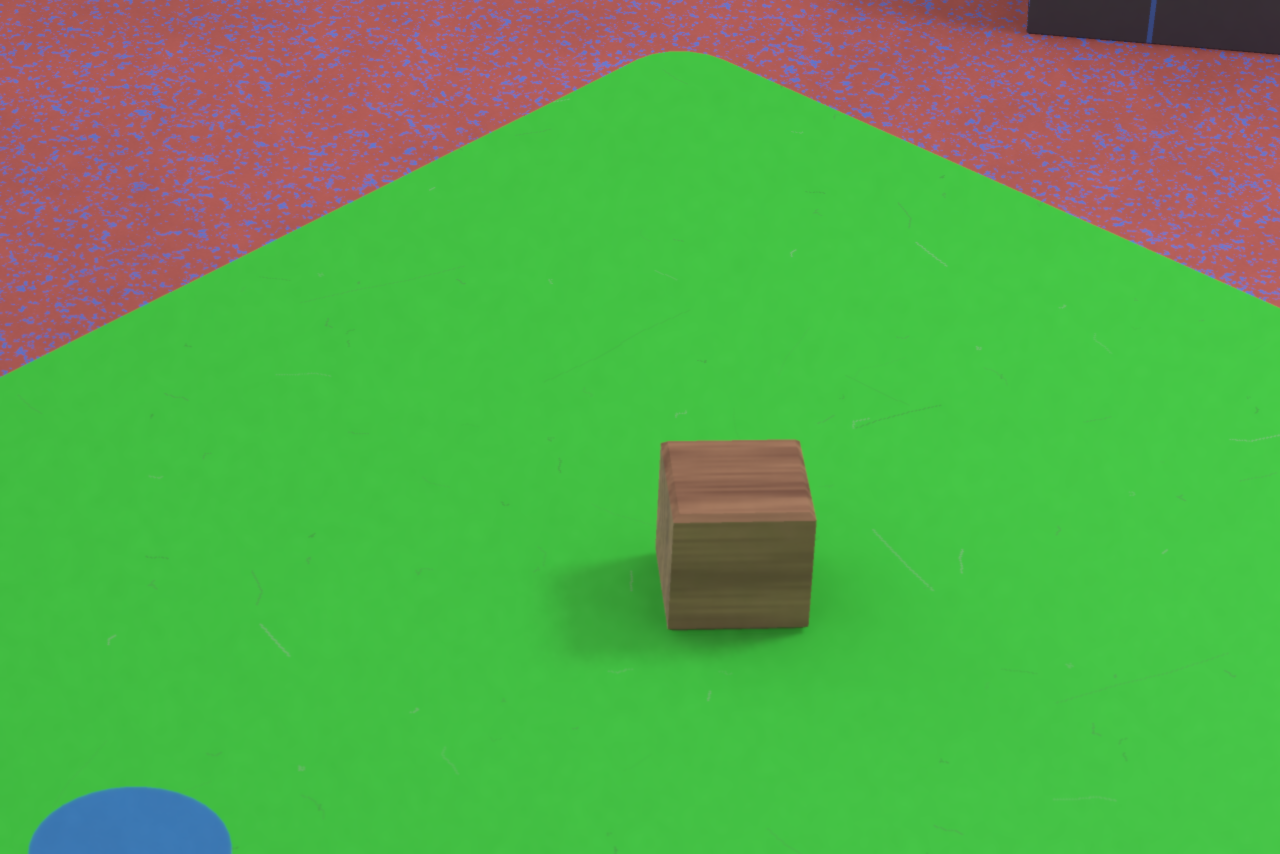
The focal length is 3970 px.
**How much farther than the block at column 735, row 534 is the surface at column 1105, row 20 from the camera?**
approximately 10 inches

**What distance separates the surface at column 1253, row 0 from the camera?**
approximately 45 inches

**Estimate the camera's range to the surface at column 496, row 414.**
approximately 38 inches

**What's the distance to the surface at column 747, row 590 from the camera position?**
approximately 35 inches

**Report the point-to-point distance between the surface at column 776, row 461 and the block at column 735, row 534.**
approximately 1 inch

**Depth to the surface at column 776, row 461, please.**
approximately 36 inches

